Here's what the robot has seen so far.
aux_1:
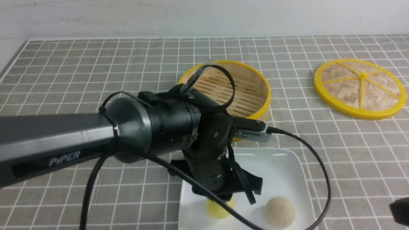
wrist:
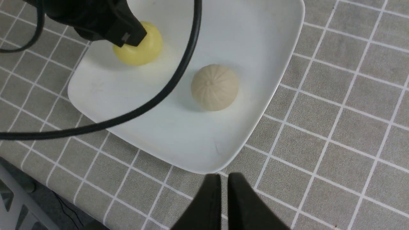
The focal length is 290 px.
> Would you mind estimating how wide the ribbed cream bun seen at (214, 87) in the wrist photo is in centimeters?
5.4 centimetres
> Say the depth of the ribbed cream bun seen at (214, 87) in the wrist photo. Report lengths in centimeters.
30.2 centimetres
